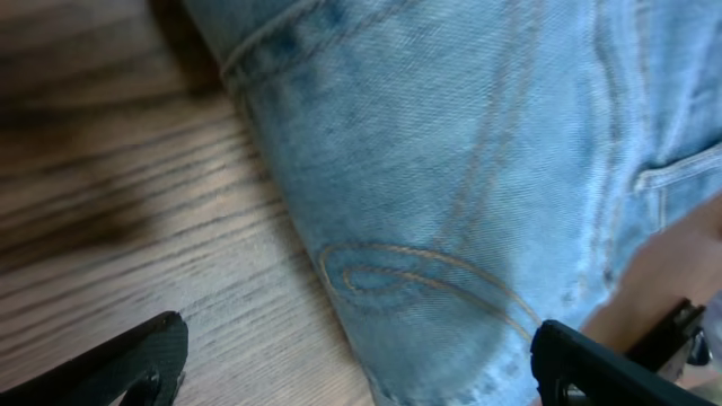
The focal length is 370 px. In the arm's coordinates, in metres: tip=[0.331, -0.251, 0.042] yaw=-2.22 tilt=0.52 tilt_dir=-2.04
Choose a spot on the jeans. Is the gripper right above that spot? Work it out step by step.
Jeans: at (490, 131)
Spot straight below the gripper: (290, 249)
Gap right in the picture ~ 0.047 m
Gap up in the picture ~ 0.048 m
Picture right, in the arm's axes = (cos(yaw), sin(yaw)) = (cos(-2.22), sin(-2.22)) = (-0.605, -0.797)
Picture up, in the arm's axes = (-sin(yaw), cos(yaw)) = (0.797, -0.605)
Move = gap right * picture right + gap up * picture up = 0.047 * (-0.605, -0.797) + 0.048 * (0.797, -0.605) = (0.010, -0.066) m
New position = tip + move = (0.331, -0.251) + (0.010, -0.066) = (0.341, -0.317) m
Length of the move = sqrt(0.010**2 + (-0.066)**2) = 0.067 m
Lined up (within 0.02 m)? 0.067 >= 0.02, so no
